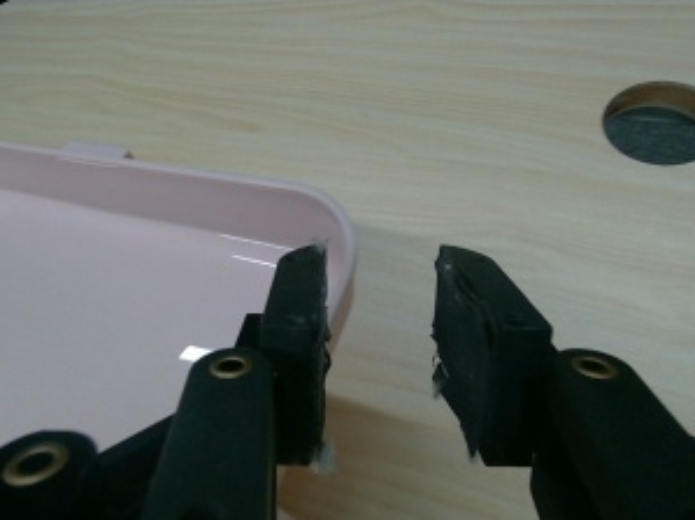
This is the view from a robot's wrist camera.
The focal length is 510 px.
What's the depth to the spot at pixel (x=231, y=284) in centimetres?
About 21.4 cm.
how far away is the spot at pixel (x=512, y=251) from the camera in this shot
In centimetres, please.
About 22.4 cm.
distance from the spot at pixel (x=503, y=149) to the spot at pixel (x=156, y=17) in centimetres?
About 28.8 cm.
